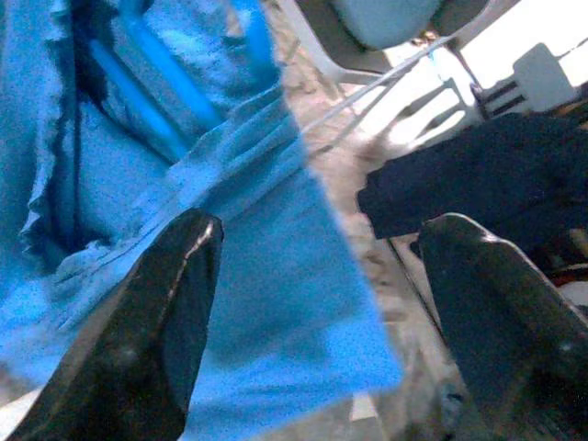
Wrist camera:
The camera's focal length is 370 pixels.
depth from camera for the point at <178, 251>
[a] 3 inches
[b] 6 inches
a
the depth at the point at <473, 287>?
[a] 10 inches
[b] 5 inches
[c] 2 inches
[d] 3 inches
d
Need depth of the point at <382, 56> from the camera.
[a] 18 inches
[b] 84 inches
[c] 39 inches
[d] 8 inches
c
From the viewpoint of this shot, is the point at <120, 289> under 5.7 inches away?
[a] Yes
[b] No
a
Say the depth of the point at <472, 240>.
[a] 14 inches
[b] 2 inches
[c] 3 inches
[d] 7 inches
c
